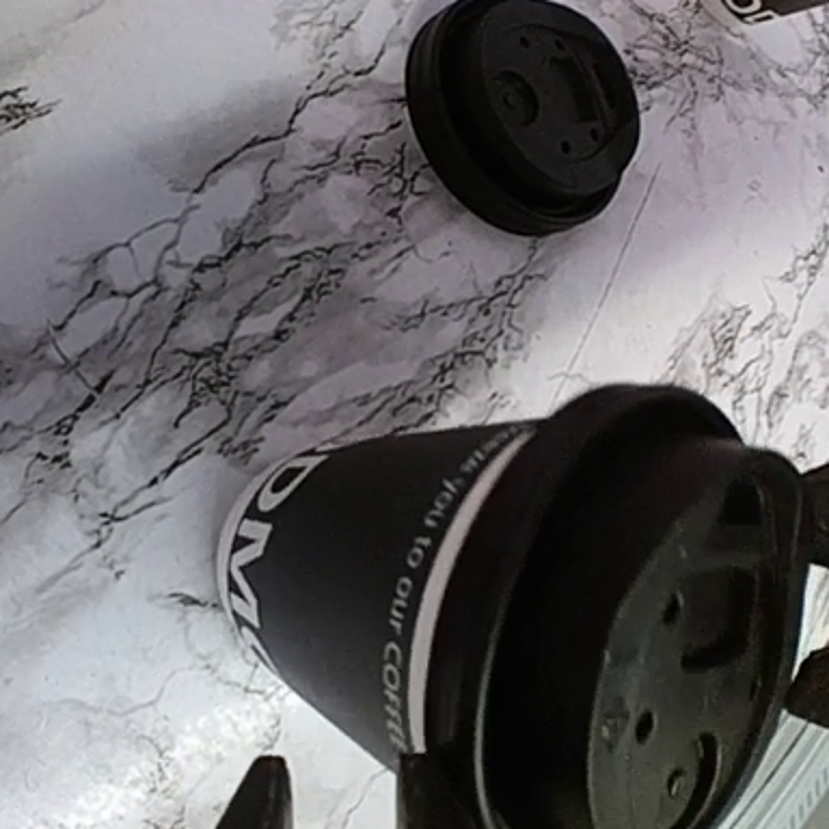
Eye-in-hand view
Of the marble and the black cup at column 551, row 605, which is farther away from the fingertips on the gripper? marble
To reach the marble, does the black lid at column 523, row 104 need to go left or right, judging by the image? left
Direction in the image for moving the black lid to the black cup? Answer up or down. down
